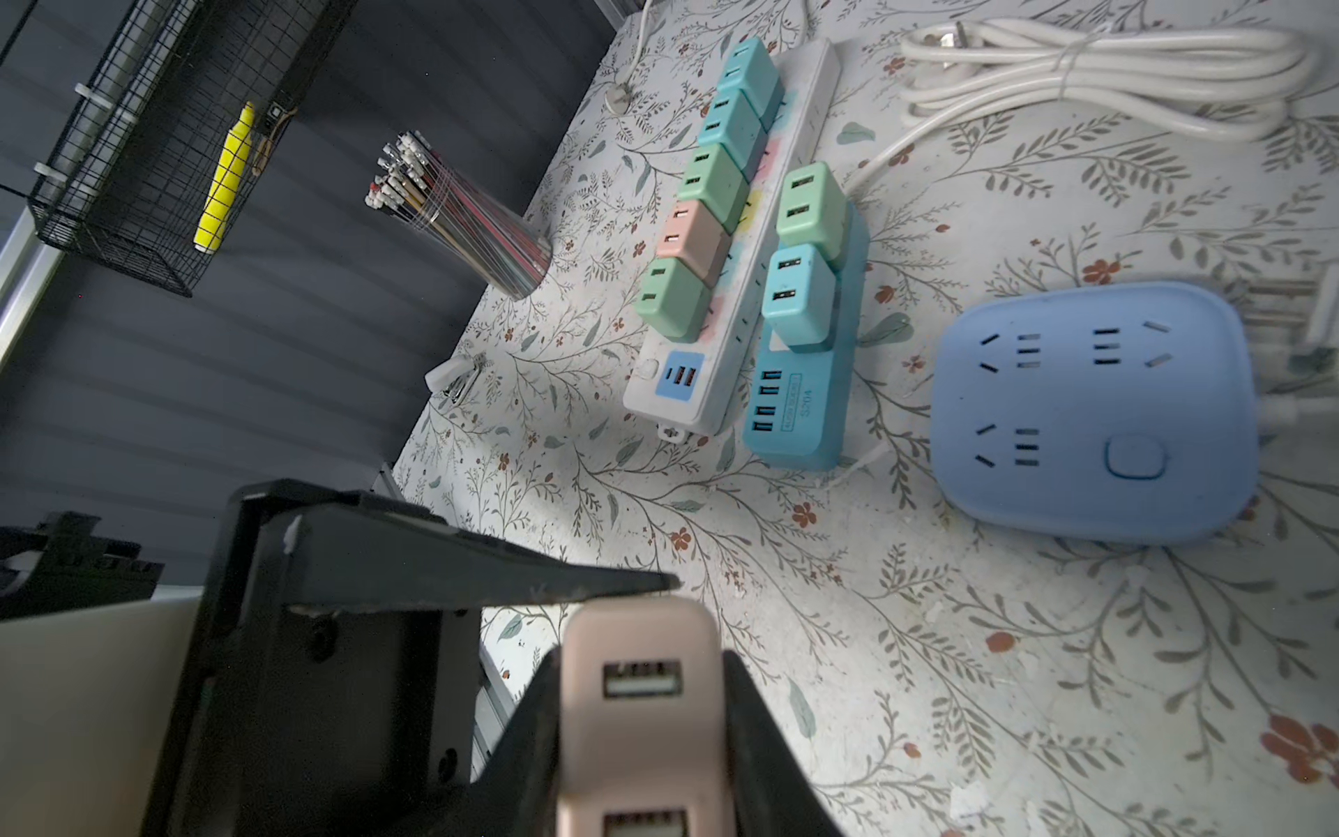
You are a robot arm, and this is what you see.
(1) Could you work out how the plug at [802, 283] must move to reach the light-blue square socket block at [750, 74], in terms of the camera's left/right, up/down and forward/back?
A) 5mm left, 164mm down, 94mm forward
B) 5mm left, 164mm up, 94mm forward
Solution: B
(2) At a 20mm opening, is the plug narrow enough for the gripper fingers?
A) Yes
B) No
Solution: B
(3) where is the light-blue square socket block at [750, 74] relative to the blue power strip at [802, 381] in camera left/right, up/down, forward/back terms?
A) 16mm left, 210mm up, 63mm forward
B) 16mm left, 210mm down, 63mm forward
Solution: A
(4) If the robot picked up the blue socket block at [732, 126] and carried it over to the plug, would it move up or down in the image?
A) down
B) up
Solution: A
